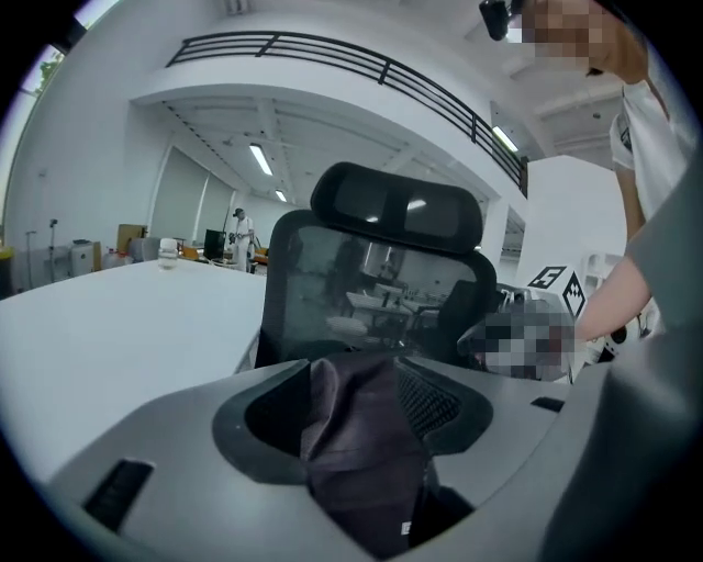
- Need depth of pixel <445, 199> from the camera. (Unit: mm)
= 303
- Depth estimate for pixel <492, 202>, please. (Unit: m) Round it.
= 1.90
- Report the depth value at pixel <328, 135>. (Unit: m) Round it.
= 1.96
